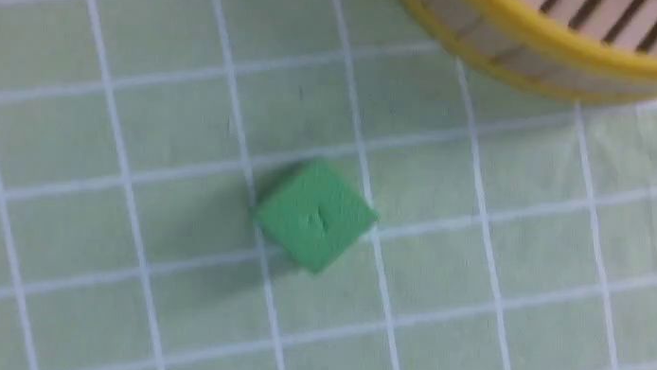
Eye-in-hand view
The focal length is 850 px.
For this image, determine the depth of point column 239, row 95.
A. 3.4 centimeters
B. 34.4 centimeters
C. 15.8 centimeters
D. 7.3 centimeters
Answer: B. 34.4 centimeters
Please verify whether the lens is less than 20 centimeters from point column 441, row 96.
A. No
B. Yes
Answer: A. No
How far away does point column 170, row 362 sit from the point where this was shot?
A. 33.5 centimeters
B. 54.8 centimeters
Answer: A. 33.5 centimeters
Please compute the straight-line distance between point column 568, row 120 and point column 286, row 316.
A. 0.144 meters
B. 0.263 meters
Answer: A. 0.144 meters
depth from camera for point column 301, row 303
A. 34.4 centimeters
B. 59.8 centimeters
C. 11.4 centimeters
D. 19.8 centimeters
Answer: A. 34.4 centimeters
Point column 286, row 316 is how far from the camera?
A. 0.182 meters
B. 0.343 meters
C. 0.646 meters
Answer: B. 0.343 meters
